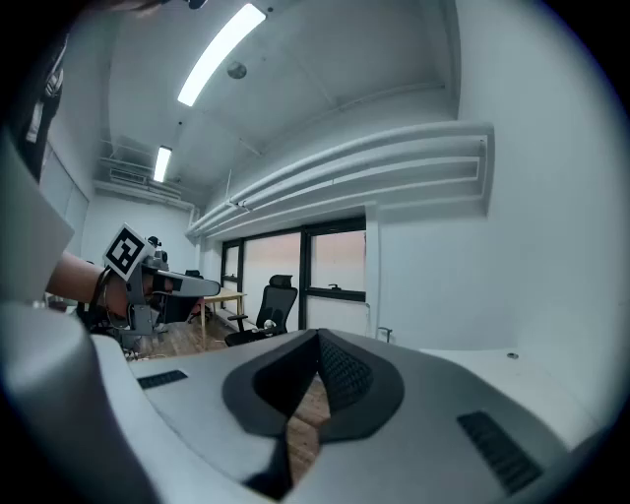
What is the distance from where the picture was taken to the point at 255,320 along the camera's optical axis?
103.02 inches

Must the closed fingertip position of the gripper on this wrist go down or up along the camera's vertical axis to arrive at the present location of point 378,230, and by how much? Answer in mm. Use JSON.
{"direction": "up", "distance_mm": 272}

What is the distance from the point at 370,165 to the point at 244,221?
2295mm

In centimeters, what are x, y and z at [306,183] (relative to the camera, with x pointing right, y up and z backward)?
(-10.6, 70.8, -137.5)

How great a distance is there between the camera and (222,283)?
3.439m

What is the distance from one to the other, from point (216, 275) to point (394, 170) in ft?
13.549

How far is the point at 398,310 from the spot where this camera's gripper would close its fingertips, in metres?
1.297

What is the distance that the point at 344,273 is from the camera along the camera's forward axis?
1762mm

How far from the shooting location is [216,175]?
285.5 centimetres

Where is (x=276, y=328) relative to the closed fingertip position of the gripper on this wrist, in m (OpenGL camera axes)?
(-0.393, -0.651, -1.223)

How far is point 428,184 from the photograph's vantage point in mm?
1054

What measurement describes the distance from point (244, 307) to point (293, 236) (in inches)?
75.57

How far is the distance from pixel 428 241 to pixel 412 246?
13.6 cm

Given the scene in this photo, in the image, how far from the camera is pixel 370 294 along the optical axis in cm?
123.0

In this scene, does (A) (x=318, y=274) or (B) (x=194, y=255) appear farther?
(B) (x=194, y=255)

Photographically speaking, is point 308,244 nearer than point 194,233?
Yes

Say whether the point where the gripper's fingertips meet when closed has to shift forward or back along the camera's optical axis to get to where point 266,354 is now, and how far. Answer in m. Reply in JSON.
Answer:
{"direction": "back", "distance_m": 0.040}

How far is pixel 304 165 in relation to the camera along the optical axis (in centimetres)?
111.5

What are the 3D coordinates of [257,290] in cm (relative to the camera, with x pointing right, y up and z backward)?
(-112.5, -66.4, -263.8)

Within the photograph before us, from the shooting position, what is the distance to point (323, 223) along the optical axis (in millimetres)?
1894

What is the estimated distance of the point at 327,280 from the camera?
1879mm

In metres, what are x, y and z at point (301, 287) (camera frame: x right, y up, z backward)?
(-0.212, -0.438, -1.972)

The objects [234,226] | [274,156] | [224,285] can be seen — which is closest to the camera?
[274,156]

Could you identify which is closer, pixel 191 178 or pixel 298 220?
pixel 298 220

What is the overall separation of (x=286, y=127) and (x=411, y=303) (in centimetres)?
278.5

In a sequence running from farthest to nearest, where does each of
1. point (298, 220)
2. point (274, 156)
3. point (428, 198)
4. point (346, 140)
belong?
point (274, 156) > point (298, 220) > point (346, 140) > point (428, 198)

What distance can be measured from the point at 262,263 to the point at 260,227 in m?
0.678
